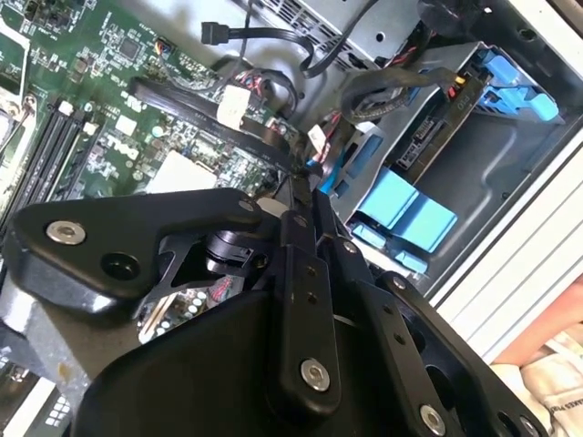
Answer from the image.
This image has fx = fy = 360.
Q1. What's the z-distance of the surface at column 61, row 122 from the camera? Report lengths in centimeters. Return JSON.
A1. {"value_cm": 26.9}

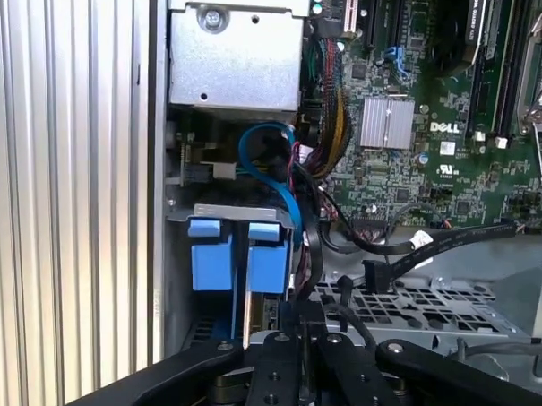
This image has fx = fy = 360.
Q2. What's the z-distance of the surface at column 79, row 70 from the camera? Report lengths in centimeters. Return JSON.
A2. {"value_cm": 32.7}

